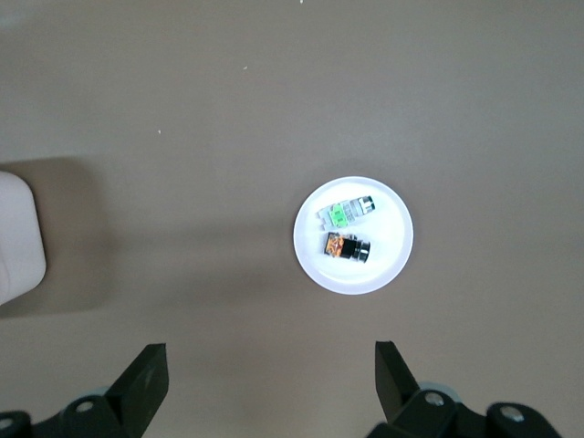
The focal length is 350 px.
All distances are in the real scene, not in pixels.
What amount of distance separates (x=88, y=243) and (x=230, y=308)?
258mm

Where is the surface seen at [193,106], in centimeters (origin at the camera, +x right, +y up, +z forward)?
(-15.6, 17.8, 54.9)

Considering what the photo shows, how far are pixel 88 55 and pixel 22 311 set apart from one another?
0.441 metres

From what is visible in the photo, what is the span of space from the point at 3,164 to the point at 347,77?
0.570 metres

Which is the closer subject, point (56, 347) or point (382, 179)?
point (382, 179)

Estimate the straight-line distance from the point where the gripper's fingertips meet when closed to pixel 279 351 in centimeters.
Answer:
45.6

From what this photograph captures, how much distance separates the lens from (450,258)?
0.563m

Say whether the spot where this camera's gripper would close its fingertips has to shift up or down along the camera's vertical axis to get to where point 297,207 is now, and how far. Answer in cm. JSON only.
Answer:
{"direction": "up", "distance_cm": 8.0}

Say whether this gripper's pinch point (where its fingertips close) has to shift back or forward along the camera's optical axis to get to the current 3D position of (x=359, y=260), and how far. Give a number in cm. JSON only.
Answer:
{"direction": "forward", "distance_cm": 37.8}

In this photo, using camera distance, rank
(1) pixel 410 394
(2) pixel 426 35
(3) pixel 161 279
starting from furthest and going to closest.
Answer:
(3) pixel 161 279, (2) pixel 426 35, (1) pixel 410 394

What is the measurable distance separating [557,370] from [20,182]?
3.014ft

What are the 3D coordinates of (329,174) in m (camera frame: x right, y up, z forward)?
(0.056, 0.072, 0.555)

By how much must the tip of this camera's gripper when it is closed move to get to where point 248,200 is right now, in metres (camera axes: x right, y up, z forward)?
(-0.061, 0.092, 0.400)

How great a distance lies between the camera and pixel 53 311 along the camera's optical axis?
0.595 metres

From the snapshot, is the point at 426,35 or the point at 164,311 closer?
the point at 426,35

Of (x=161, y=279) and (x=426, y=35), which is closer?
(x=426, y=35)

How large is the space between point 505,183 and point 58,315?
764 mm

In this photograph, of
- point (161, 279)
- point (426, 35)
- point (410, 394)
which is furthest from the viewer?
point (161, 279)

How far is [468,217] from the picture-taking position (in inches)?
21.84

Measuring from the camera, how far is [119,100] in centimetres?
55.2

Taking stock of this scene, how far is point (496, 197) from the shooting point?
549 millimetres

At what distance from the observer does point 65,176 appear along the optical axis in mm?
568

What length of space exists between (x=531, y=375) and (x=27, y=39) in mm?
972

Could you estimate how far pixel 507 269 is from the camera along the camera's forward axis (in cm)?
56.2

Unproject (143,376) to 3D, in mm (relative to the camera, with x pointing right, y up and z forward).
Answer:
(-54, -56, 127)

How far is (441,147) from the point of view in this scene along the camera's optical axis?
1.784ft

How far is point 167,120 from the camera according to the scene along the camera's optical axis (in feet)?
1.813
